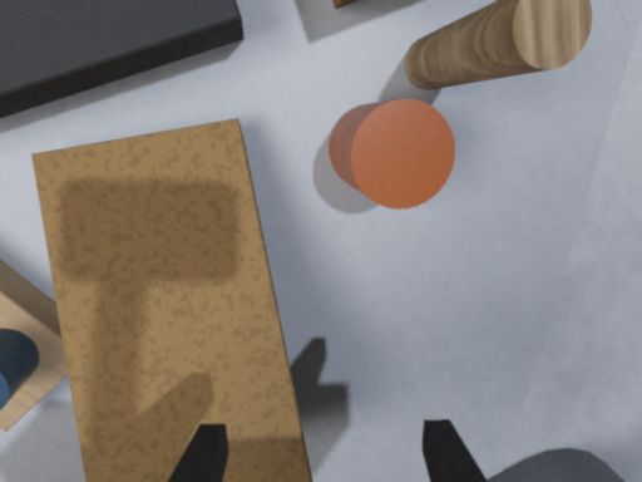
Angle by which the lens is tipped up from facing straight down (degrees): 18
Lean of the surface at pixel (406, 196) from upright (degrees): 90
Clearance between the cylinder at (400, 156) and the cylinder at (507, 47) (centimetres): 1.3
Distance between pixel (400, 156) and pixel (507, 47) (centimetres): 4.6
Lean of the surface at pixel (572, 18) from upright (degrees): 90
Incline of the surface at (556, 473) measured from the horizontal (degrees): 90
